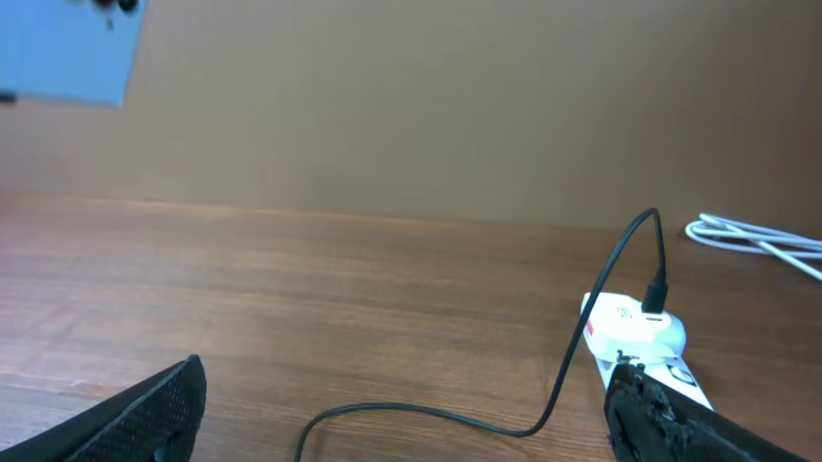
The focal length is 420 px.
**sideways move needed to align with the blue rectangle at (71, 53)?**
left by 166 mm

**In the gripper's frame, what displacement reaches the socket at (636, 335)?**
right by 175 mm, down by 134 mm, forward by 184 mm

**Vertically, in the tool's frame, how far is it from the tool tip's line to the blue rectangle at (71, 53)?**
up by 66 mm

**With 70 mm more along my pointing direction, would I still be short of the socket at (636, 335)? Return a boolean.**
true

